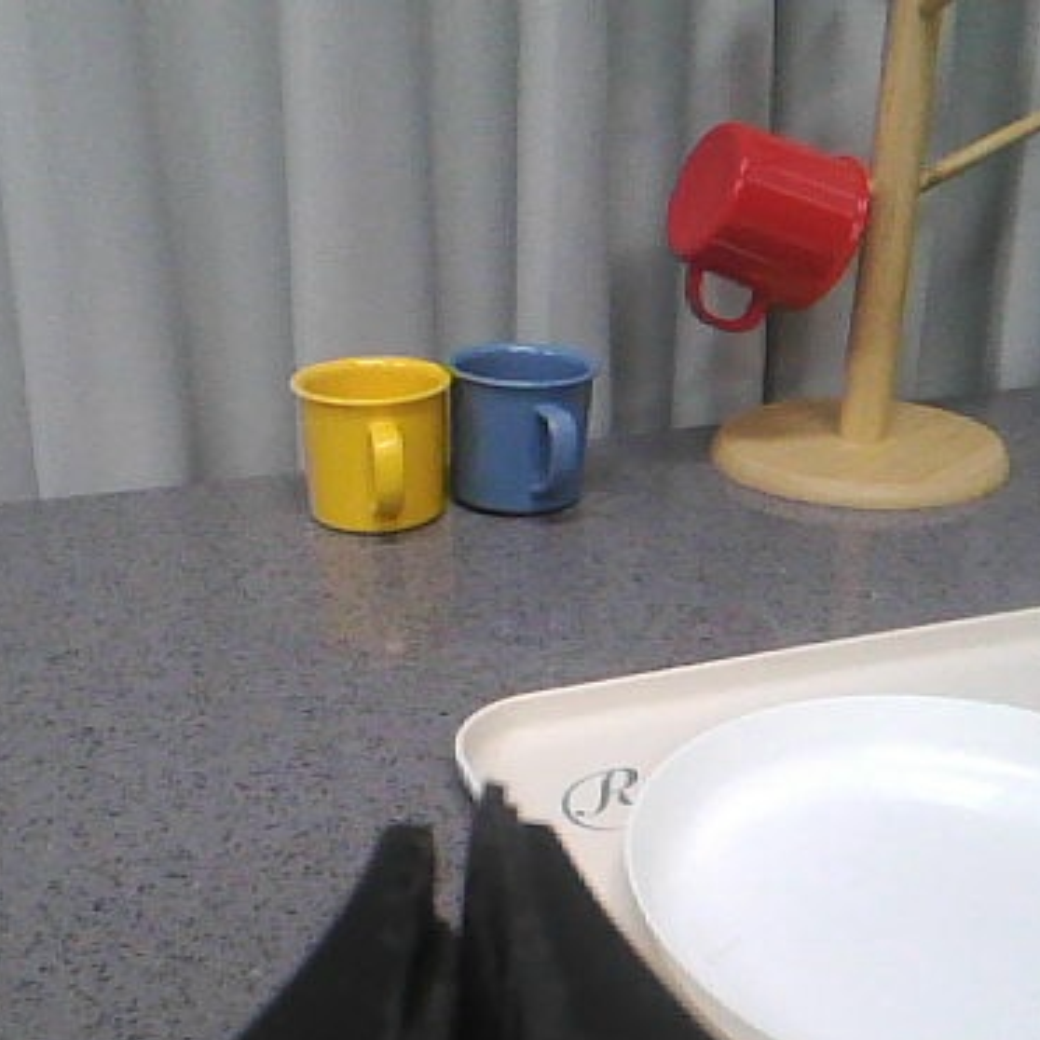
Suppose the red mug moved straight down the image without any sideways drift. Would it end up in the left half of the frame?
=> No.
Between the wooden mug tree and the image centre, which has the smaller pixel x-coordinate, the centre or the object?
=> The centre.
